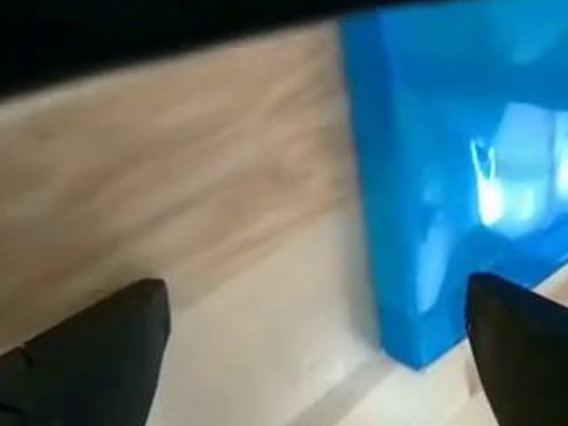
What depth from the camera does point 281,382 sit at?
0.133 metres

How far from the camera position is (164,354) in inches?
4.43

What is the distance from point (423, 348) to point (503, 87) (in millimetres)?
67

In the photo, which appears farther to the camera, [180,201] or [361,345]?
[361,345]

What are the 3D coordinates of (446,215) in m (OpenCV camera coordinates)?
(0.039, 0.001, 0.140)

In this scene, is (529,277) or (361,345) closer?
(361,345)

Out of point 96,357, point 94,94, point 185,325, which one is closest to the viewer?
point 96,357

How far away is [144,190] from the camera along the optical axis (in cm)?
10.3

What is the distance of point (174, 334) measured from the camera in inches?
4.45

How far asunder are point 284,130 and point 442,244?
0.168ft

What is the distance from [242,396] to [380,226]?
0.163 feet

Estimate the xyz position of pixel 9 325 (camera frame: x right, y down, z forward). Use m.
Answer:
(-0.045, 0.019, 0.094)

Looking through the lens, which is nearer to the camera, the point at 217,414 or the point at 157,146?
the point at 157,146

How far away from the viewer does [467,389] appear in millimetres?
178

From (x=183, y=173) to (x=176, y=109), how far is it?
1.2 cm

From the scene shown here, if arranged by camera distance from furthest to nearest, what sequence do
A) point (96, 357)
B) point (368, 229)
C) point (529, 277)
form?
point (529, 277) > point (368, 229) > point (96, 357)

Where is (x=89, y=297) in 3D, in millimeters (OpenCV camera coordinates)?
(-34, 15, 101)

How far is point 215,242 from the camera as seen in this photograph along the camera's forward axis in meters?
0.114

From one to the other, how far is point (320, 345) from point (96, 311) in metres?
0.065

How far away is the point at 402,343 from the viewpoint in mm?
146

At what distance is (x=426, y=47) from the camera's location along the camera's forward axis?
0.408ft

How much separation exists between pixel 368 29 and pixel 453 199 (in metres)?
0.047

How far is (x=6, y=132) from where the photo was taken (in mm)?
87
